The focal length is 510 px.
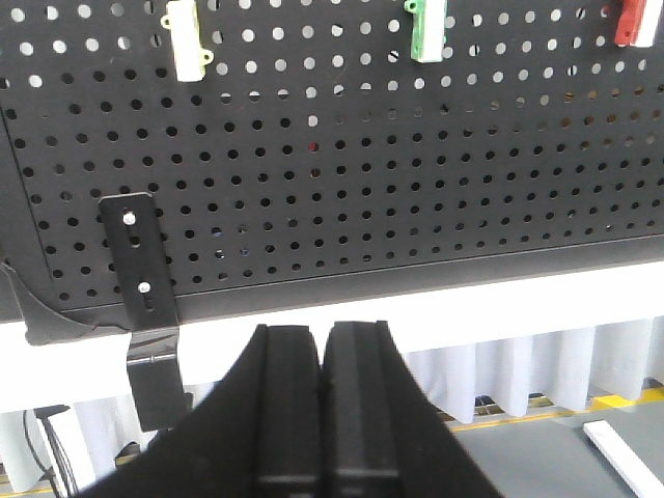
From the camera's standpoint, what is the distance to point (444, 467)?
6.9cm

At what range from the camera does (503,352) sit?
4.333ft

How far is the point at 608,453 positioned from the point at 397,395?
1.442 metres

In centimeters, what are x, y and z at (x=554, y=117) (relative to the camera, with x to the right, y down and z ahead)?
(14.8, -6.9, 32.7)

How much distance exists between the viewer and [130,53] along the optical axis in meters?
0.276

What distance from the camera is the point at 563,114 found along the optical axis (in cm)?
32.7

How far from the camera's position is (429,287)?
366 mm

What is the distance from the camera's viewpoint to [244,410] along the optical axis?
80 millimetres

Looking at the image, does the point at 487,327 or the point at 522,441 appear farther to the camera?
the point at 522,441

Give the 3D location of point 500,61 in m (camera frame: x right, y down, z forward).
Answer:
(0.107, -0.099, 0.307)

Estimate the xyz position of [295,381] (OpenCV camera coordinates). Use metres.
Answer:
(-0.004, 0.027, 0.090)

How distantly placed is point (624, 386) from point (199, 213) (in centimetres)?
151.2

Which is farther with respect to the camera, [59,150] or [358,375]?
[59,150]

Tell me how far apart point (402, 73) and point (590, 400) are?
1.460m

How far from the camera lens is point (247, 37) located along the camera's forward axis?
0.286 m

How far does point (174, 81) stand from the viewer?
11.19 inches

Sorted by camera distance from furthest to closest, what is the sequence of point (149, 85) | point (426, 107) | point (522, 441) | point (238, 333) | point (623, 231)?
1. point (522, 441)
2. point (623, 231)
3. point (238, 333)
4. point (426, 107)
5. point (149, 85)

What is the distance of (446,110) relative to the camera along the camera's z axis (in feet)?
1.035

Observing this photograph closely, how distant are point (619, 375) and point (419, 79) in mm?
1442

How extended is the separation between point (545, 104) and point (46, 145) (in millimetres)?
297

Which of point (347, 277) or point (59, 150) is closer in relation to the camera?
point (59, 150)

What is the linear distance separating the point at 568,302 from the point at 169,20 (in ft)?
1.042

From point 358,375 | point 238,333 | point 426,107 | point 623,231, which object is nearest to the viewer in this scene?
point 358,375
